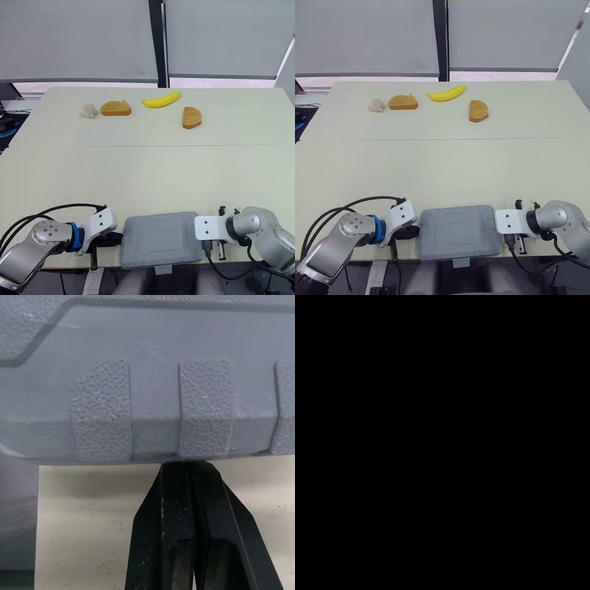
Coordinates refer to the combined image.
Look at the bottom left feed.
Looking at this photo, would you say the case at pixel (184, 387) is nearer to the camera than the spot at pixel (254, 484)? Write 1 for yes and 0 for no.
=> 1
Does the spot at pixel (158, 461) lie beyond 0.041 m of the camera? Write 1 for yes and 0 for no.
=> 1
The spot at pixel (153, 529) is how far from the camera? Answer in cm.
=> 6.1 cm
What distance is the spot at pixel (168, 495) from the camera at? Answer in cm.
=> 6.6 cm
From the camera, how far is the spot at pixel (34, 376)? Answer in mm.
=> 59 mm
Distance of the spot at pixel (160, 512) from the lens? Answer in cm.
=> 6.3 cm
